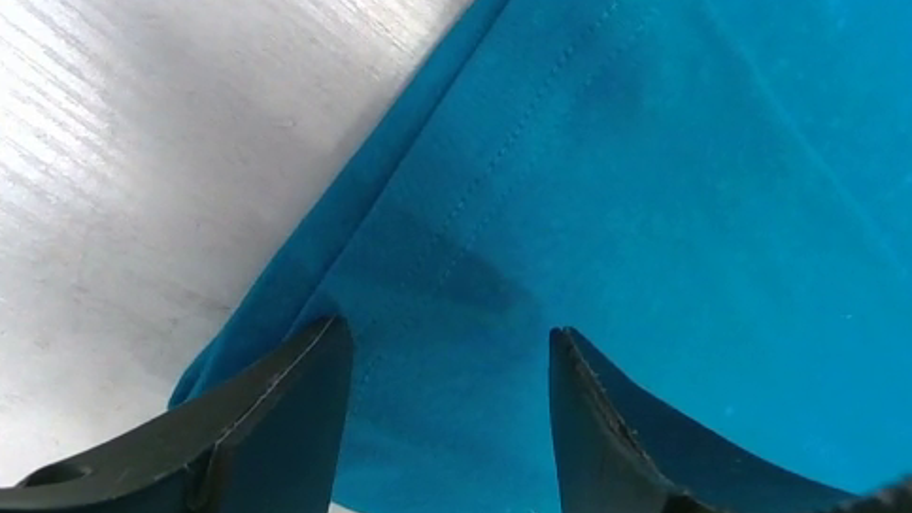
Horizontal alignment with the cloth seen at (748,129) requires moving which way, left or right?
right
From the tips of the fingers, how far forward along the approach axis is the cloth (meters)? No need to be exact.
0.04
